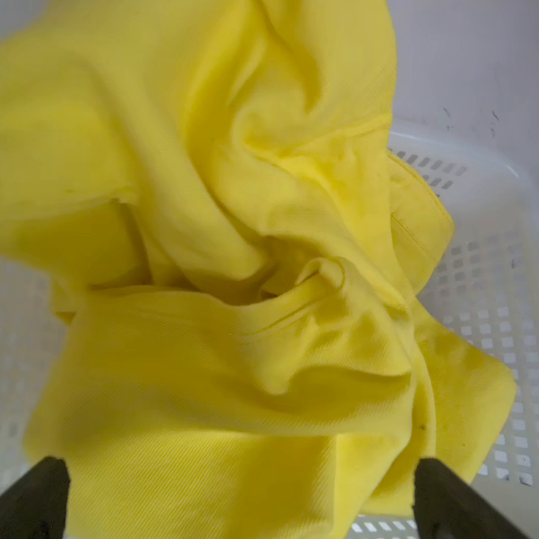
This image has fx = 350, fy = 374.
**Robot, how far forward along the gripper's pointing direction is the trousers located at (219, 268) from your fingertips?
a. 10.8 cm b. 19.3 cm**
a. 10.8 cm

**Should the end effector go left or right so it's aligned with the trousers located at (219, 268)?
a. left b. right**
a. left

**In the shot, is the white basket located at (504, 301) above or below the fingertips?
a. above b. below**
a. above

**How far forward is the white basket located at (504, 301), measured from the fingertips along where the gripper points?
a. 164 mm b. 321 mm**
a. 164 mm

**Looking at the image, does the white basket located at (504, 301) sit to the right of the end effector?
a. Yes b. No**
a. Yes

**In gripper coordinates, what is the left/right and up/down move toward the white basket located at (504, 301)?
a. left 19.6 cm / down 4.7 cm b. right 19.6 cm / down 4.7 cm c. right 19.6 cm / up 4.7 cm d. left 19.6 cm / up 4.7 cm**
b. right 19.6 cm / down 4.7 cm

